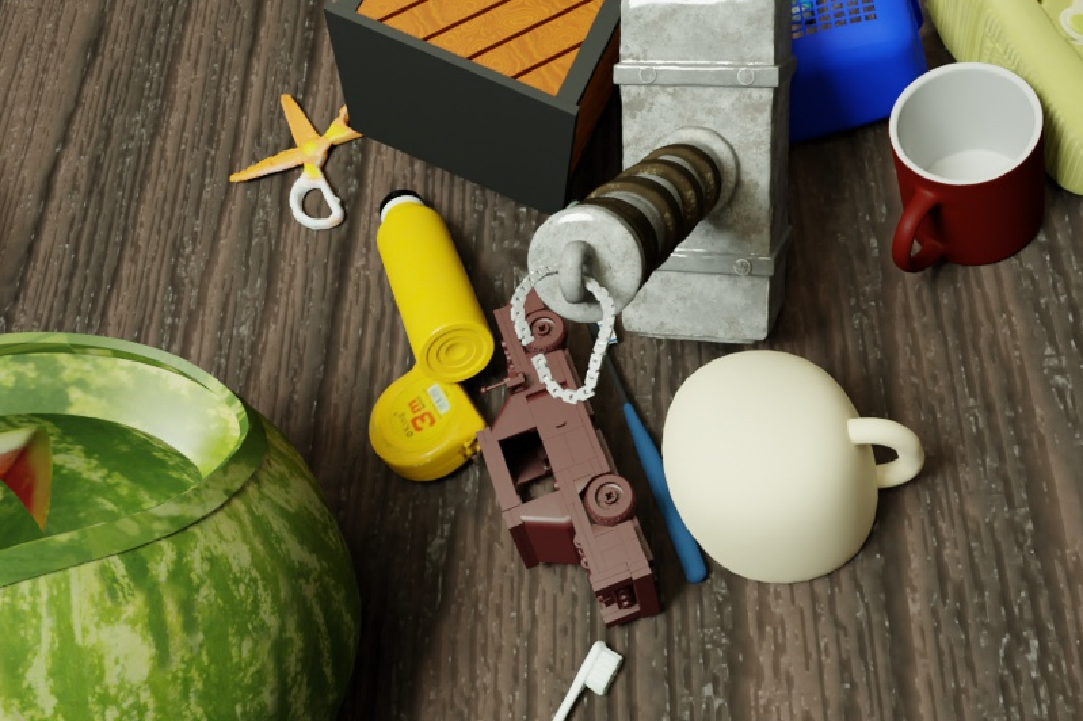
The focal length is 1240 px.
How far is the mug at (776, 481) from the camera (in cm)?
58.2
